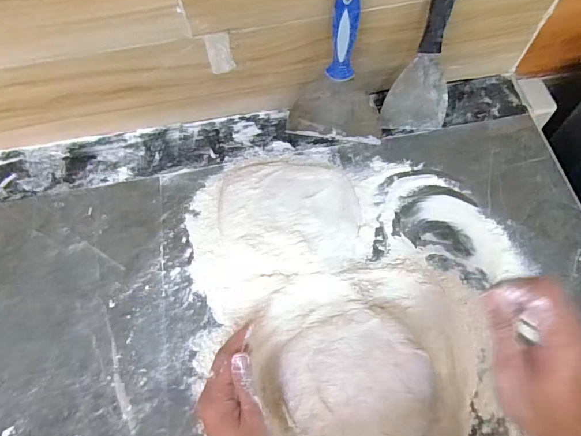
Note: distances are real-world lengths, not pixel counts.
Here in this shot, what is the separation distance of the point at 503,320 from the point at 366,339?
0.563ft

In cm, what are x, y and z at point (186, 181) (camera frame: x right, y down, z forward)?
(-16.1, -5.7, 62.8)

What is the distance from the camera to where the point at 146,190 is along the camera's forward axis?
2.059 ft

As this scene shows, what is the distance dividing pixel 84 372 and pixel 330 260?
13.34 inches

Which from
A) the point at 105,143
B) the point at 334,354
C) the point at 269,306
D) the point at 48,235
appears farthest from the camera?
the point at 105,143

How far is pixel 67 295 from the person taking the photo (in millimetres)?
549

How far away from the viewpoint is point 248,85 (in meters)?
0.634

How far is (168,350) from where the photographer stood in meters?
0.525

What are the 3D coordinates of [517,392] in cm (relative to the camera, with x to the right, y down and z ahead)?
(18.4, 14.1, 33.2)

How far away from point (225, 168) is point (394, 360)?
0.368m

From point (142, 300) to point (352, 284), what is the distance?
0.934 ft

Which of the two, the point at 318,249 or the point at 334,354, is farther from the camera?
the point at 318,249

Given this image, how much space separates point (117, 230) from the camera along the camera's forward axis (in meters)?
0.602

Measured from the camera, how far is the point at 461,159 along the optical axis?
623 millimetres

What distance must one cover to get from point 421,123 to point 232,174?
30.9 cm

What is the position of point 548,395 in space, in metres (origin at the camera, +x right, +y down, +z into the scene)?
(0.200, 0.138, 0.319)

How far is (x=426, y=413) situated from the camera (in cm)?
44.5

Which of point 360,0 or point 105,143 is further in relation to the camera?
point 105,143

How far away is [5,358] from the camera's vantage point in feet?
1.680

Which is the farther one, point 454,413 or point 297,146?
point 297,146

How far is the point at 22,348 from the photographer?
520mm

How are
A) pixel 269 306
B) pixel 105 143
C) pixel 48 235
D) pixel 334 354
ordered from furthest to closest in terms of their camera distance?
pixel 105 143, pixel 48 235, pixel 269 306, pixel 334 354

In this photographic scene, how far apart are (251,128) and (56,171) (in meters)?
0.321
